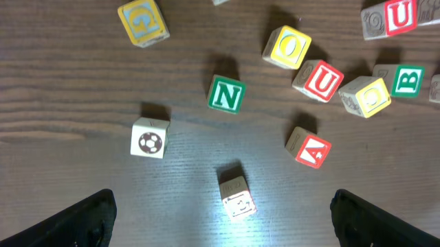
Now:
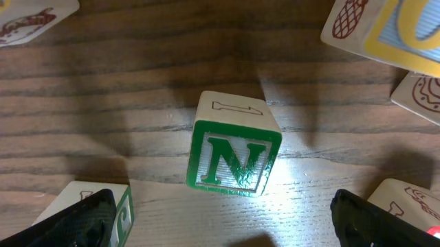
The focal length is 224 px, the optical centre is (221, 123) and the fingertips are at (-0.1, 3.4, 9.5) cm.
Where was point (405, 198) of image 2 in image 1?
[307, 136]
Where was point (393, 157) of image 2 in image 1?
[297, 115]
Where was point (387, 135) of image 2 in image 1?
[293, 103]
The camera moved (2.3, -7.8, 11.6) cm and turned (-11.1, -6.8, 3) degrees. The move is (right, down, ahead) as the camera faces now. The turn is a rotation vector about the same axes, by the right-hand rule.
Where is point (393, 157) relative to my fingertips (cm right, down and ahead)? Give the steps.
Match in image 1: (297, 115)
Lens distortion: small
Corrected for the turn = (297, 115) rotated by (11.1, 6.8, -3) degrees = (329, 64)
Disparity in y = 64 − 157 = -93 px
Pixels from centre = 64 − 123 = -59 px
Depth = (focal length × move down − pixels from centre × move ahead) ÷ disparity = (224 × (-7.8) − (-59) × 11.6) ÷ (-93) = (-1747.2 − (-684.4)) ÷ (-93) = -1062.8 ÷ (-93) = 11.4 cm
Right of the camera = (x − centre x) × depth ÷ focal length = (393 − 221) × 11.4 ÷ 224 = 8.8 cm
Down from the camera = (y − centre y) × depth ÷ focal length = (157 − 123) × 11.4 ÷ 224 = 1.7 cm
Offset = (right, down, depth) − fingertips = (8.8, 1.7, 11.4) − (-0.1, 3.4, 9.5) = (8.9, -1.7, 1.9) cm
Between the fingers? no
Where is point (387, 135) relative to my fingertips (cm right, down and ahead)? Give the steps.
Match in image 1: (293, 103)
Lens distortion: small
Corrected for the turn = (293, 103) rotated by (11.1, 6.8, -3) degrees = (325, 51)
Disparity in y = 51 − 135 = -84 px
Pixels from centre = 51 − 123 = -72 px
Depth = (focal length × move down − pixels from centre × move ahead) ÷ disparity = (224 × (-7.8) − (-72) × 11.6) ÷ (-84) = (-1747.2 − (-835.2)) ÷ (-84) = -912 ÷ (-84) = 10.9 cm
Right of the camera = (x − centre x) × depth ÷ focal length = (387 − 221) × 10.9 ÷ 224 = 8.1 cm
Down from the camera = (y − centre y) × depth ÷ focal length = (135 − 123) × 10.9 ÷ 224 = 0.6 cm
Offset = (right, down, depth) − fingertips = (8.1, 0.6, 10.9) − (-0.1, 3.4, 9.5) = (8.2, -2.8, 1.4) cm
Between the fingers? no
